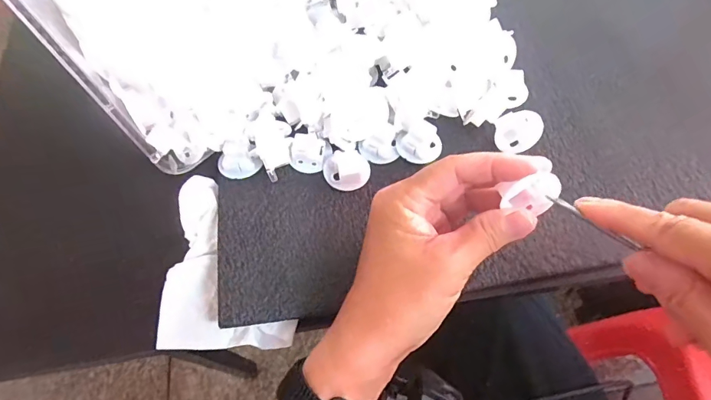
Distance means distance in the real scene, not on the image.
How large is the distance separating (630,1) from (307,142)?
0.408 m

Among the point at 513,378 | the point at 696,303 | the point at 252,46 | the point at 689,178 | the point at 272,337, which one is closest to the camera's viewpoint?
the point at 696,303

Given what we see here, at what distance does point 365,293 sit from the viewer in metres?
0.229

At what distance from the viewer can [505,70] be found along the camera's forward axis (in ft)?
1.098

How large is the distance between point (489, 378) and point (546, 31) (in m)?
0.402

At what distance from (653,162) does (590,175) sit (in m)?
0.049

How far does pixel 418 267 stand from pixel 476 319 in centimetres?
22.8

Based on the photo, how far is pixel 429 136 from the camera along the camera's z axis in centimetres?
31.4

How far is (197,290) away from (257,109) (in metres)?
0.135

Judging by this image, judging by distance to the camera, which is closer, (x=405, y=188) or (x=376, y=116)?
(x=405, y=188)

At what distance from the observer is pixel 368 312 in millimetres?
224

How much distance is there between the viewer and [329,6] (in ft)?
1.199

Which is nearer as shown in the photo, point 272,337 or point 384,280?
point 384,280

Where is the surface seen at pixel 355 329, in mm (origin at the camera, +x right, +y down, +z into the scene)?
(0, 68, 225)

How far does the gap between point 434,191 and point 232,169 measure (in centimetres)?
15.2

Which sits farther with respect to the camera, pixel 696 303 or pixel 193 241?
pixel 193 241

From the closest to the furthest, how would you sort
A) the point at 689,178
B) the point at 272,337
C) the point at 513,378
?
the point at 272,337, the point at 689,178, the point at 513,378

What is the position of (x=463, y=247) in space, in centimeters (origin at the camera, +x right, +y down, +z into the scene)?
(5.6, 2.5, 22.6)

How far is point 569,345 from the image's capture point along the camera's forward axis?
40.2 centimetres

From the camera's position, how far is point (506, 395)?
15.42 inches

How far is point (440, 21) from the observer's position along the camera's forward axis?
345 millimetres

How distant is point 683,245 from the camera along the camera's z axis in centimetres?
18.4

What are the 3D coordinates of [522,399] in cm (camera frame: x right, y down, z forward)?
(14.9, 17.9, 38.7)
